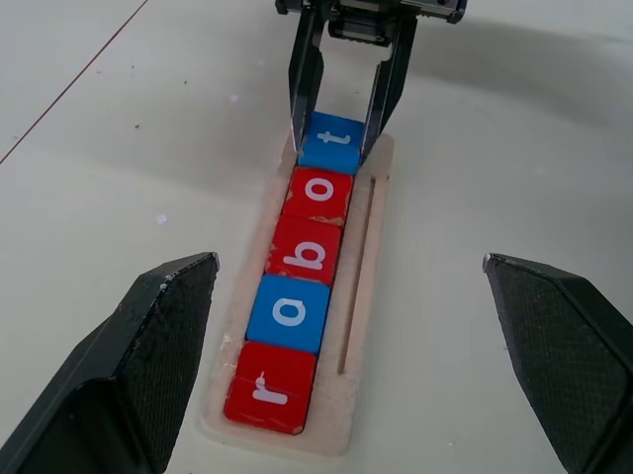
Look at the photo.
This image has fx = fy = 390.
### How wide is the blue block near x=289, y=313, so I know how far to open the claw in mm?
about 31 mm

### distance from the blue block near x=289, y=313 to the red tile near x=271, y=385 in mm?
about 30 mm

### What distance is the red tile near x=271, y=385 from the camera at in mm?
about 150 mm

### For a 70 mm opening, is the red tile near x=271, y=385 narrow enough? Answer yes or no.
yes

